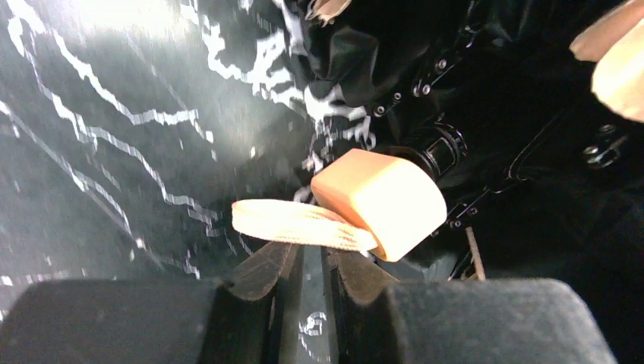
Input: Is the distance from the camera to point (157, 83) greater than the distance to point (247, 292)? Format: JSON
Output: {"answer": true}
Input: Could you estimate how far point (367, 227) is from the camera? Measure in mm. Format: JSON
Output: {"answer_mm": 104}
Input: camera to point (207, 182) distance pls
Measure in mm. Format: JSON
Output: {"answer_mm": 126}
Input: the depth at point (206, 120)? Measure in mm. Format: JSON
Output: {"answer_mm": 119}
